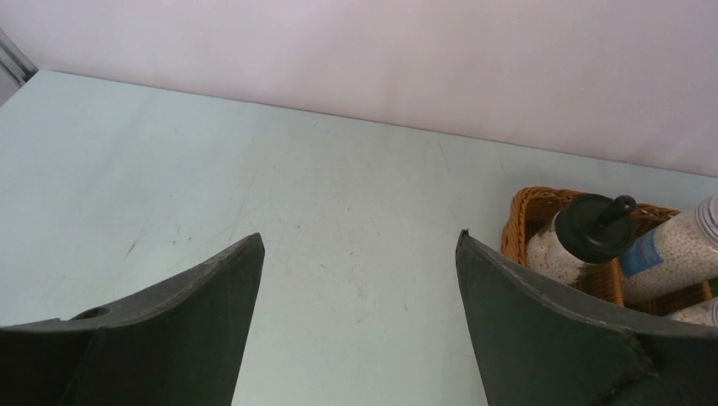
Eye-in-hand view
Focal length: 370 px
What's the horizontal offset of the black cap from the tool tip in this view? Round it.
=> 0.21 m right
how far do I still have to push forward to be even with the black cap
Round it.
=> 0.11 m
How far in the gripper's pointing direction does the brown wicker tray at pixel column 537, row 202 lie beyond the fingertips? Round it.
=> 0.18 m
